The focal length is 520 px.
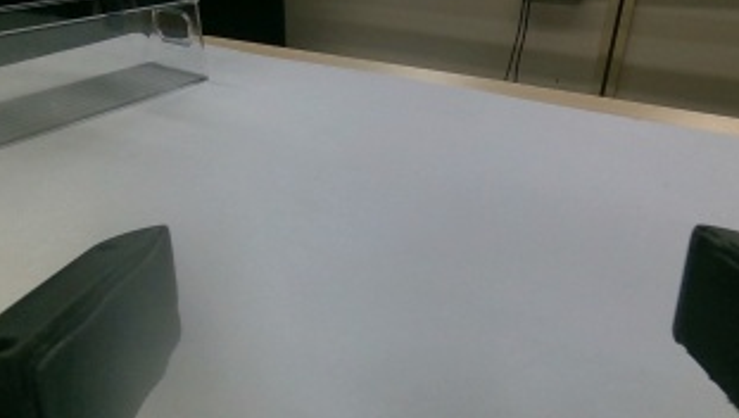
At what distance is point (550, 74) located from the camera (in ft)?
4.87

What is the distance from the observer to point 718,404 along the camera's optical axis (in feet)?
0.55

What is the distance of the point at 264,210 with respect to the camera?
0.28 m

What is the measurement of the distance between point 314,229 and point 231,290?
0.06 m

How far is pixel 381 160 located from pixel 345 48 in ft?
4.95

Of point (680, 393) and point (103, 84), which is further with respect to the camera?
point (103, 84)

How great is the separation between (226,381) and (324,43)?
67.57 inches

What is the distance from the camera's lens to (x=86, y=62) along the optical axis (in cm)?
39.1

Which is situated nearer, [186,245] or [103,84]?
[186,245]

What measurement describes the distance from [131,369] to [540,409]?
0.456 feet

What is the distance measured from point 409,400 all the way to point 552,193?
16.5 centimetres

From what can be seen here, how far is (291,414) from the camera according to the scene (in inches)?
6.79

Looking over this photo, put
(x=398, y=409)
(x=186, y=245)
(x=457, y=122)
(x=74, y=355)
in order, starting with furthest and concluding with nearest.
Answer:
(x=457, y=122) > (x=186, y=245) > (x=398, y=409) > (x=74, y=355)

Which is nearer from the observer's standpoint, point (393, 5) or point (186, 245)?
point (186, 245)

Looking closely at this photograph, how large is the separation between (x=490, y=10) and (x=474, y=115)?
1217 millimetres

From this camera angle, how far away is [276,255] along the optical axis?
0.25 metres

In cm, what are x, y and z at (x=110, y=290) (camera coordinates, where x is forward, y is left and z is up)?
(7.0, 3.5, -1.1)

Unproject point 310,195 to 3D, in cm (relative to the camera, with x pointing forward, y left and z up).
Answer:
(29.6, 3.4, 0.7)

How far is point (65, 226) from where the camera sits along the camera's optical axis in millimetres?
274

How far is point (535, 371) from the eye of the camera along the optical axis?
184 millimetres

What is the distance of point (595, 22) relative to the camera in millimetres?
1369

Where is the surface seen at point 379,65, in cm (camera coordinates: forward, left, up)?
(59.2, -1.1, 16.5)

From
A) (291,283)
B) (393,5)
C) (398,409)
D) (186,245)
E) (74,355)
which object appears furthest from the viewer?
(393,5)
